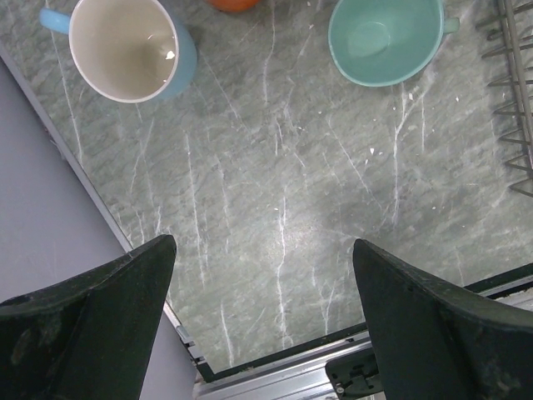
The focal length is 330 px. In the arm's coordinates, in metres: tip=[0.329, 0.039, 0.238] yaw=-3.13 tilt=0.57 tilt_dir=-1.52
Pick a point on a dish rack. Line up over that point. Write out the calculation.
Dish rack: pixel (519, 108)
Going straight down, the gripper lands at: (276, 159)
Offset right in the picture: about 0.252 m
Offset up in the picture: about 0.055 m
Picture right, in the arm's axes = (cos(yaw), sin(yaw)) = (cos(-3.13), sin(-3.13)) = (-1.000, -0.012)
Picture up, in the arm's axes = (-sin(yaw), cos(yaw)) = (0.012, -1.000)
Move = offset right * picture right + offset up * picture up = 0.252 * (-1.000, -0.012) + 0.055 * (0.012, -1.000) = (-0.251, -0.058) m
Target = tip + move = (0.329, 0.039) + (-0.251, -0.058) = (0.078, -0.019) m
Length of the move = sqrt((-0.251)^2 + (-0.058)^2) = 0.258 m
Lined up already (within 0.02 m)? 0.258 >= 0.02, so no
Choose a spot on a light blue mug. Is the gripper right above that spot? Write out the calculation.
Light blue mug: pixel (132, 49)
Going straight down, the gripper lands at: (276, 159)
Offset right in the picture: about -0.144 m
Offset up in the picture: about 0.115 m
Picture right, in the arm's axes = (cos(yaw), sin(yaw)) = (cos(-3.13), sin(-3.13)) = (-1.000, -0.012)
Picture up, in the arm's axes = (-sin(yaw), cos(yaw)) = (0.012, -1.000)
Move = offset right * picture right + offset up * picture up = -0.144 * (-1.000, -0.012) + 0.115 * (0.012, -1.000) = (0.145, -0.113) m
Target = tip + move = (0.329, 0.039) + (0.145, -0.113) = (0.474, -0.074) m
Length of the move = sqrt(0.145^2 + (-0.113)^2) = 0.184 m
Lined up (within 0.02 m)? 0.184 >= 0.02, so no
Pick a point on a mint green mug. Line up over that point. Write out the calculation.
Mint green mug: pixel (384, 41)
Going straight down, the gripper lands at: (276, 159)
Offset right in the picture: about 0.107 m
Offset up in the picture: about 0.120 m
Picture right, in the arm's axes = (cos(yaw), sin(yaw)) = (cos(-3.13), sin(-3.13)) = (-1.000, -0.012)
Picture up, in the arm's axes = (-sin(yaw), cos(yaw)) = (0.012, -1.000)
Move = offset right * picture right + offset up * picture up = 0.107 * (-1.000, -0.012) + 0.120 * (0.012, -1.000) = (-0.106, -0.121) m
Target = tip + move = (0.329, 0.039) + (-0.106, -0.121) = (0.223, -0.082) m
Length of the move = sqrt((-0.106)^2 + (-0.121)^2) = 0.161 m
Lined up already (within 0.02 m)? 0.161 >= 0.02, so no
